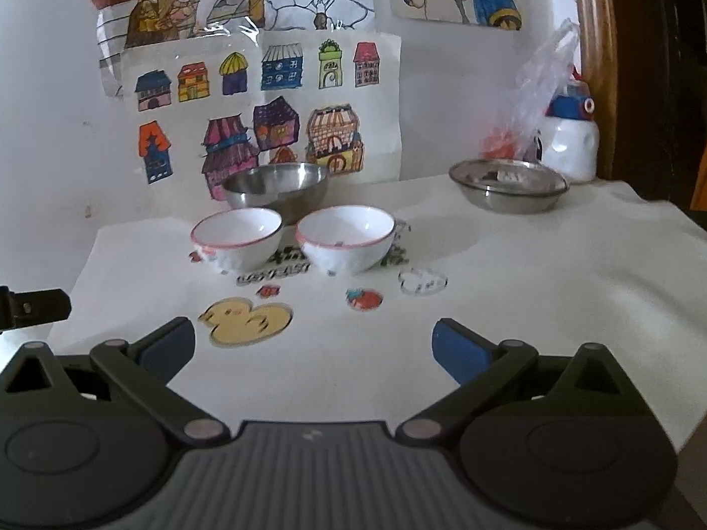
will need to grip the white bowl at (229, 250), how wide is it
Edge to edge, the white bowl at (229, 250) spans 3.2 in.

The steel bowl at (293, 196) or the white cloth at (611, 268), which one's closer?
When the white cloth at (611, 268) and the steel bowl at (293, 196) are compared by distance to the camera, the closer is the white cloth.

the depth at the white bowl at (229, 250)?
Measured from the camera, the white bowl at (229, 250) is 12.7 in away.

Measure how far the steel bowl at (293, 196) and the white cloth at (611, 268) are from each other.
Straight-line distance, the steel bowl at (293, 196) to the white cloth at (611, 268): 13.6 in.

